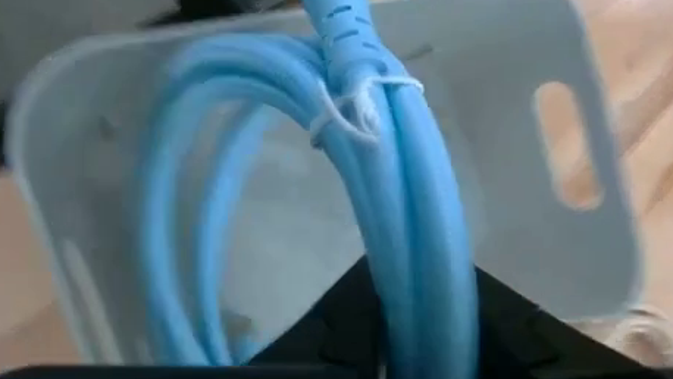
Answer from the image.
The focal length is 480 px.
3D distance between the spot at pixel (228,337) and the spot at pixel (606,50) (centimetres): 30.1
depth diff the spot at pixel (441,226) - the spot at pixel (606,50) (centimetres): -24.2
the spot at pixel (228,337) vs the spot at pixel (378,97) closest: spot at pixel (378,97)
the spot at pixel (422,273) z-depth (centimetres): 7.3
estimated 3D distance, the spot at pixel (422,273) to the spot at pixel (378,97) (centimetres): 2.9
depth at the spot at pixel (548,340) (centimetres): 6.3
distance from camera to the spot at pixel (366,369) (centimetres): 6.0
